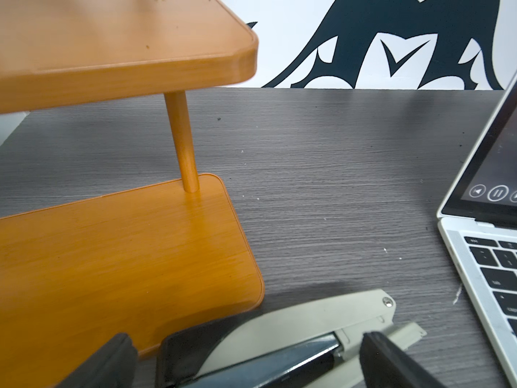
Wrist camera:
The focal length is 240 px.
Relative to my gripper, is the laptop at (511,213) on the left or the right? Right!
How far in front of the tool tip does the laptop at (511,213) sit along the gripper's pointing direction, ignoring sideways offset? 5.1 in from the fingertips.
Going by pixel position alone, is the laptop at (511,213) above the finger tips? Yes.
